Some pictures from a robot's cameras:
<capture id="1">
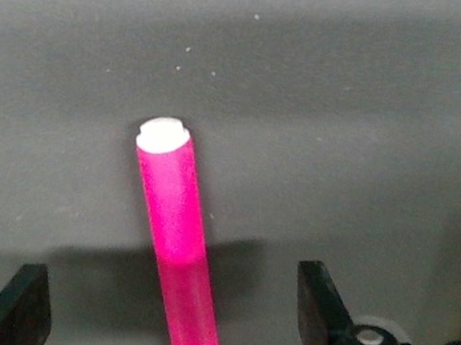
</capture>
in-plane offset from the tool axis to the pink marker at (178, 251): right 0.00 m, then up 0.02 m
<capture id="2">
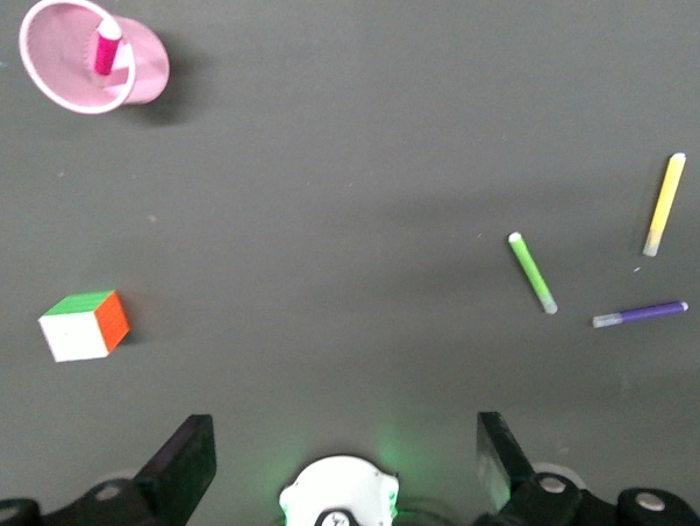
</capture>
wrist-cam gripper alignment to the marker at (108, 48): left 0.22 m, then up 0.23 m
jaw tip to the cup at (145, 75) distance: 0.41 m
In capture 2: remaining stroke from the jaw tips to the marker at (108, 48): 0.24 m
